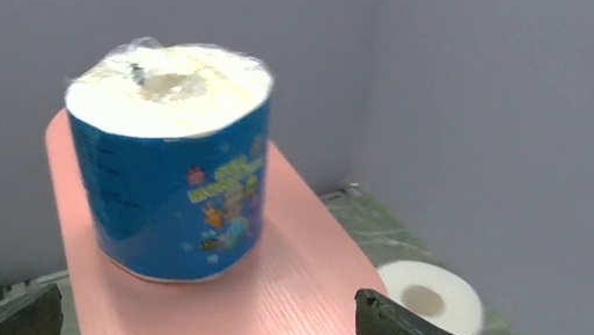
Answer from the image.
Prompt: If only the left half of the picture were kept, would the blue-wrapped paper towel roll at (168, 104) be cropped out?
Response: no

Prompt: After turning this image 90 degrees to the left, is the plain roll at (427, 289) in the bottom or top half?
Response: top

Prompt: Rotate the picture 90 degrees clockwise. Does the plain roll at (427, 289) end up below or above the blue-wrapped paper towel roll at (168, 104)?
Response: below

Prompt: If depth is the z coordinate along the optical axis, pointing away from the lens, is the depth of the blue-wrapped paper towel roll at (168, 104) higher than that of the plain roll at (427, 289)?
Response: no

